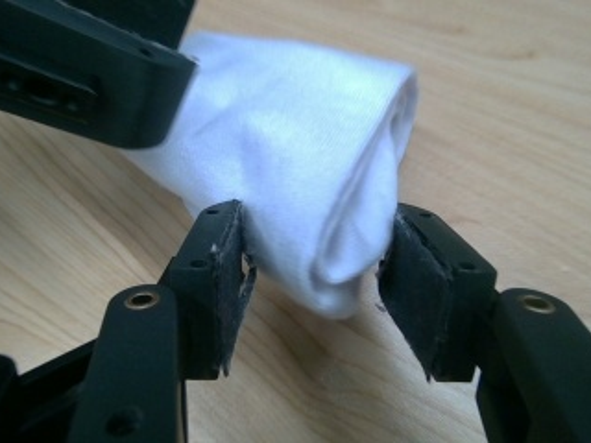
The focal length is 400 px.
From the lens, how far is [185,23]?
123 mm

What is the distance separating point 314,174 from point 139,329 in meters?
0.04

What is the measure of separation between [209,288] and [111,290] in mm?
79

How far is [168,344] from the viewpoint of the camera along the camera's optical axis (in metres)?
0.06

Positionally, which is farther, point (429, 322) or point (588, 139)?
point (588, 139)

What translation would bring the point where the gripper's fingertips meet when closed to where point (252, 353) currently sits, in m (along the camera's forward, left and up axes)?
(0.006, 0.018, -0.033)

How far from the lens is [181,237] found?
14.1 cm

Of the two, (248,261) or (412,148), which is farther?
(412,148)

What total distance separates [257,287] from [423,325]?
0.06 metres

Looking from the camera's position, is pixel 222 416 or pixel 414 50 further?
pixel 414 50

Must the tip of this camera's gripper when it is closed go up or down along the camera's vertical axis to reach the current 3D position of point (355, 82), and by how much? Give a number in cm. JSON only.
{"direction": "up", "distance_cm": 4.0}

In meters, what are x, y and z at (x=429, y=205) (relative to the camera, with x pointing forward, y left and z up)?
(0.142, -0.047, 0.005)

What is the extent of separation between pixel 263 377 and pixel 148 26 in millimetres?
110

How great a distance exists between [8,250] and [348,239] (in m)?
0.13

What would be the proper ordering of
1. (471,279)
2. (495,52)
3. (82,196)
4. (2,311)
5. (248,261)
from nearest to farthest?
(471,279) < (248,261) < (2,311) < (82,196) < (495,52)

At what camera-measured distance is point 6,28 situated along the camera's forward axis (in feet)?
0.24

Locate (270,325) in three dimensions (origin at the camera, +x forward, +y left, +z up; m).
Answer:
(0.123, 0.008, -0.032)

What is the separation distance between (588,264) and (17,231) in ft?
0.65

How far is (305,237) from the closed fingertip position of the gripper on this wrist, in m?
0.03

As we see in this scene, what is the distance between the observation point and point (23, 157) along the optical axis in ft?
0.54

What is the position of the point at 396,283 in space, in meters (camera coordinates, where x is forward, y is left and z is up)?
(0.090, -0.022, -0.014)

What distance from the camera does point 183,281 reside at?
0.07 metres

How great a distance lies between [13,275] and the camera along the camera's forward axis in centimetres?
13.6

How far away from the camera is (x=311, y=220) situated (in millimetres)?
81

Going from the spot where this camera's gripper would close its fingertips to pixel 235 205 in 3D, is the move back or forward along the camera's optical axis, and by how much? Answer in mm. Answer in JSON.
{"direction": "back", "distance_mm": 25}

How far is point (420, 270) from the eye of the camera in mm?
79

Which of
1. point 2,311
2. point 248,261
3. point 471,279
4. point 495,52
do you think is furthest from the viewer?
point 495,52
